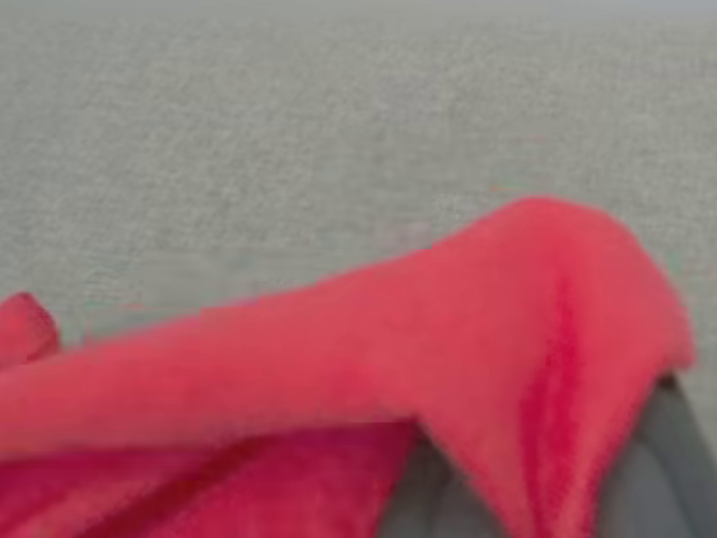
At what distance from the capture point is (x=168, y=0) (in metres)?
0.452

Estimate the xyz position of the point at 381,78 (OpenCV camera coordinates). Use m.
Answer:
(0.010, -0.080, 0.368)

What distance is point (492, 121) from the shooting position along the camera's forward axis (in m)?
0.338

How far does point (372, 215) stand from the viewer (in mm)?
318

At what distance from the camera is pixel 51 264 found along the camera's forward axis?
335mm

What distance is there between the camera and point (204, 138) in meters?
0.363

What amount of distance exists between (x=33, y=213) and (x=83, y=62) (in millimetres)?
96

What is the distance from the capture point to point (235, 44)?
41.0cm

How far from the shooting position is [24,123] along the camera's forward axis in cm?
39.1

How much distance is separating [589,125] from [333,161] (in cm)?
9.8

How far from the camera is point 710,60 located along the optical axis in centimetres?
34.4

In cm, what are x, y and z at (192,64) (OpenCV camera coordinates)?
(-7.1, -9.0, 40.0)

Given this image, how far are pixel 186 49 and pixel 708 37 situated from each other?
0.233m

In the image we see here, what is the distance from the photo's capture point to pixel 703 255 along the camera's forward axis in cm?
27.8

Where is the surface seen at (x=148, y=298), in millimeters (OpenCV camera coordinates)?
(-68, 9, 316)
